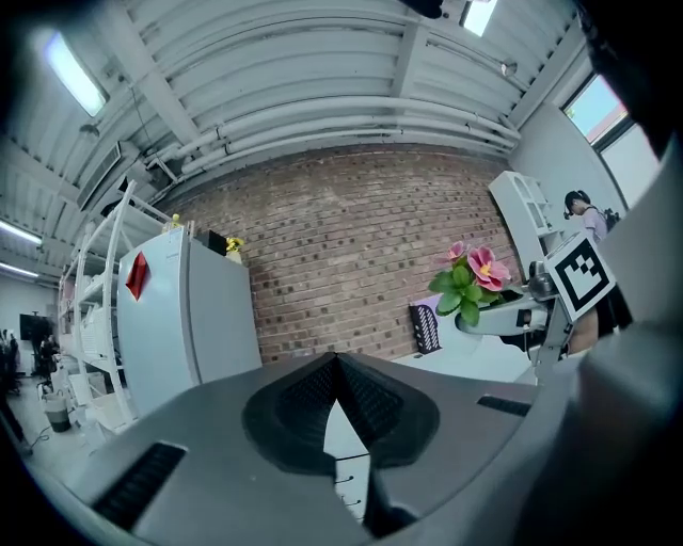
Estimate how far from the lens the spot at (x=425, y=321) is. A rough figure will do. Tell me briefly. About 896 millimetres.
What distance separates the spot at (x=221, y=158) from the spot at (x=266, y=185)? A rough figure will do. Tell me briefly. Close to 482 millimetres.
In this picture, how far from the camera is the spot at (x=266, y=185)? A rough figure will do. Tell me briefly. Somewhere near 1180 millimetres.
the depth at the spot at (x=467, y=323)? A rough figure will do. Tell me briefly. Close to 146 millimetres.
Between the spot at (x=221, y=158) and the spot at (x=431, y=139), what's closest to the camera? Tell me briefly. The spot at (x=221, y=158) is in front.
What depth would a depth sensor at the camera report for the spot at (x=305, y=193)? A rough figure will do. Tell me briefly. About 1163 millimetres from the camera.
